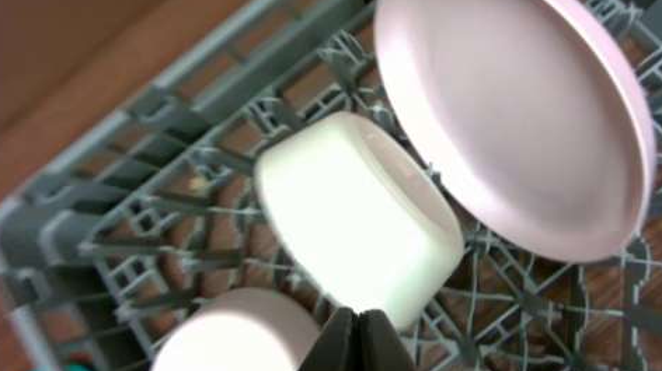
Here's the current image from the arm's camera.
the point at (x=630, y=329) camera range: 0.300 m.
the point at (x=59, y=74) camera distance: 0.449 m.
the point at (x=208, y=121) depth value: 0.369 m.
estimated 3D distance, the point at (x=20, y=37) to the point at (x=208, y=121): 0.182 m.
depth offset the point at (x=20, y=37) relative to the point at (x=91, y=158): 0.057 m.
